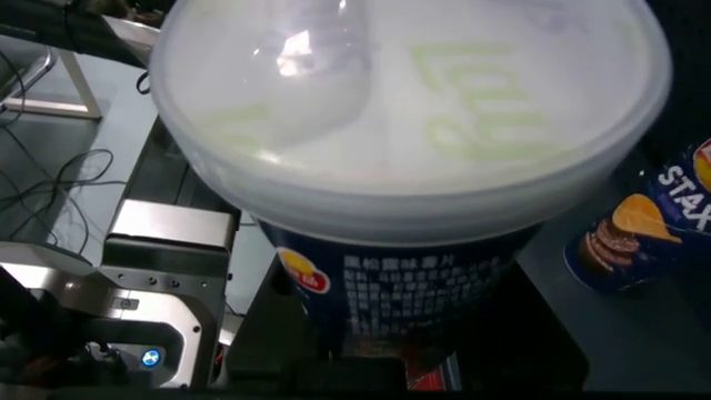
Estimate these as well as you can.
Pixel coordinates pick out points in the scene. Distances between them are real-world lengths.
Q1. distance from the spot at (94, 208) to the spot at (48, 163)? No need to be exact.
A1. 29 cm.

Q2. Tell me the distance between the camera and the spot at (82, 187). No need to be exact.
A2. 128 cm.

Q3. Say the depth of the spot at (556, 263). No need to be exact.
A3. 36 cm.

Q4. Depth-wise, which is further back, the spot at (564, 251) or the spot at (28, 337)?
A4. The spot at (564, 251).

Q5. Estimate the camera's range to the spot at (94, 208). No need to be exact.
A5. 124 cm.

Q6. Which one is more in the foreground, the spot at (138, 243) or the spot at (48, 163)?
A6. The spot at (138, 243).

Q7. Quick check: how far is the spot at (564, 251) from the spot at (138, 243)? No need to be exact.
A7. 46 cm.

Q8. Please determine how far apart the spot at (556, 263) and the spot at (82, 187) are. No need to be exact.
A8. 149 cm.

